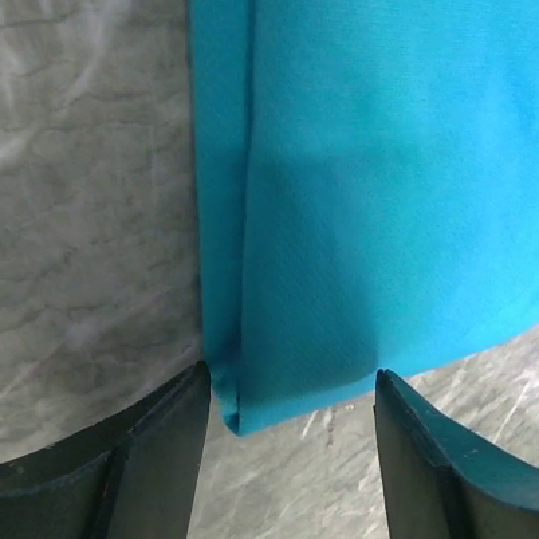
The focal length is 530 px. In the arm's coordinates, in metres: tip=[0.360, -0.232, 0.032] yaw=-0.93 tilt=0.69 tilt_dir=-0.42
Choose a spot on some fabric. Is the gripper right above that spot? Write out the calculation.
Fabric: at (423, 162)
Spot straight below the gripper: (271, 360)
Offset right in the image ~ 0.052 m
Offset up in the image ~ 0.052 m
Image right, in the arm's axes = (cos(yaw), sin(yaw)) = (cos(-0.93), sin(-0.93)) = (0.598, -0.802)
Image up, in the arm's axes = (-sin(yaw), cos(yaw)) = (0.802, 0.598)
Move = offset right * image right + offset up * image up = 0.052 * (0.598, -0.802) + 0.052 * (0.802, 0.598) = (0.073, -0.011) m
Goal = tip + move = (0.360, -0.232) + (0.073, -0.011) = (0.433, -0.243) m
Length of the move = sqrt(0.073**2 + (-0.011)**2) = 0.074 m
Lined up (within 0.02 m)? 0.074 >= 0.02, so no
